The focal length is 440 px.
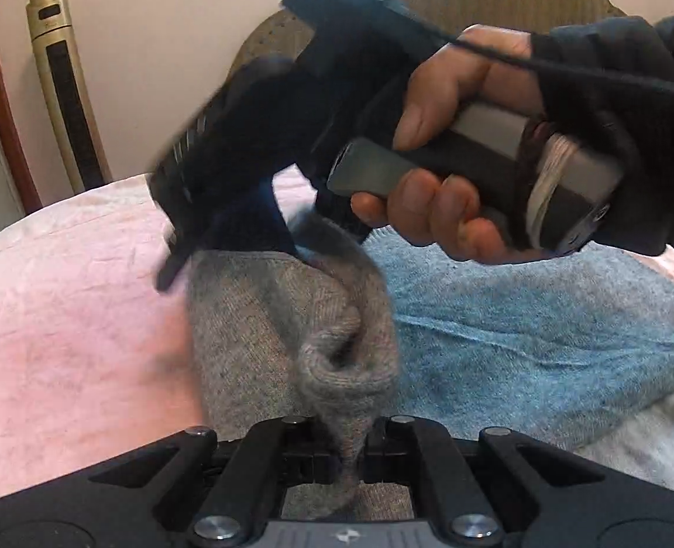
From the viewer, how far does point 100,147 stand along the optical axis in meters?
1.130

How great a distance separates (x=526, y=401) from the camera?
0.186m

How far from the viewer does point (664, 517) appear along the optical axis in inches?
1.90

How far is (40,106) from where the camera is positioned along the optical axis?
113.7 cm

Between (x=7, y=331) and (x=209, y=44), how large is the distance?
1.212 m

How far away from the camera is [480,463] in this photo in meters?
0.086

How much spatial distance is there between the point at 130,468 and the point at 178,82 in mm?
1434

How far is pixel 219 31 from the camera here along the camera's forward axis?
1.227 m

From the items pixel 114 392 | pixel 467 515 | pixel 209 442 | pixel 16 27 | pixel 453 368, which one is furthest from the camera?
pixel 16 27

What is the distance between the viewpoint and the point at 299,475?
0.315ft

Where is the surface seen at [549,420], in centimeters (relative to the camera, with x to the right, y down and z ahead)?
(9.6, 6.5, 17.3)

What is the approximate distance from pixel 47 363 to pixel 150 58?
1.245m

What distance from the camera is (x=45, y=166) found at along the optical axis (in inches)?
48.37

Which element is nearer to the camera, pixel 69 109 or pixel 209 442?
pixel 209 442

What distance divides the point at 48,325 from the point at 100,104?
1.178m

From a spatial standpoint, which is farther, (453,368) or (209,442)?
(453,368)

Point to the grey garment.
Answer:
(289,325)

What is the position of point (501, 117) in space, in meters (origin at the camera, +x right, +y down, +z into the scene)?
(0.063, -0.061, 0.154)
